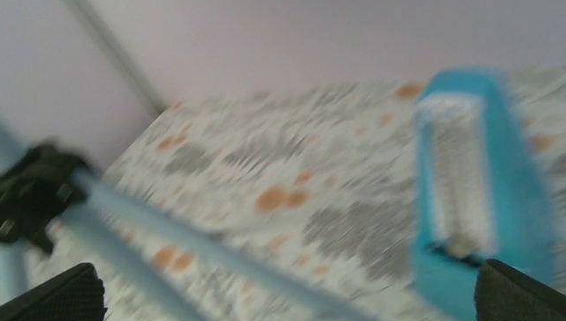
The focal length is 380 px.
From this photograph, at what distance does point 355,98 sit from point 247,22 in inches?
9.18

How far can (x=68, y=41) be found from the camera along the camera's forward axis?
800 mm

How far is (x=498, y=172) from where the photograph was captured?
22.3 cm

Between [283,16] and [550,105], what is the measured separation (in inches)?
15.74

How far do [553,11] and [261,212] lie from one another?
0.433m

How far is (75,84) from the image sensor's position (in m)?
0.814

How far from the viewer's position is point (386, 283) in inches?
14.25

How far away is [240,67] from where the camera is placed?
0.746 meters

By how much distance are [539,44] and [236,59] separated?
49.7cm

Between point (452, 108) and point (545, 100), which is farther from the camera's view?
point (545, 100)

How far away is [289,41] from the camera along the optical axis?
646 millimetres

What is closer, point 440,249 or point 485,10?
point 440,249

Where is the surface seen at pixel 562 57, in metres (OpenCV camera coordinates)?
(0.354, -0.130, 0.467)

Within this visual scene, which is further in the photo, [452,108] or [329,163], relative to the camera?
[329,163]

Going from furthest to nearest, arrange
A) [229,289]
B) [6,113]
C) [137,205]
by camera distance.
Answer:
[6,113], [229,289], [137,205]

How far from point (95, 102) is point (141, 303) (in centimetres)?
54.4

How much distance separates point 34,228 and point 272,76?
59.3cm

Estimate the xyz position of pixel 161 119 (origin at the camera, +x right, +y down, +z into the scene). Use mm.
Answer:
(-291, -99, 896)

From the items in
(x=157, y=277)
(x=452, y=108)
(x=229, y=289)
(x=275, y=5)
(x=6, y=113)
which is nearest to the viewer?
(x=452, y=108)

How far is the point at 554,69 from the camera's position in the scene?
18.61 inches

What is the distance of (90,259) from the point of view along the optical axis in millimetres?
596

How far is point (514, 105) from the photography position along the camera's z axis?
457 millimetres

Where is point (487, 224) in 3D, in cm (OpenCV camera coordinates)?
(13.5, 4.2, 24.8)
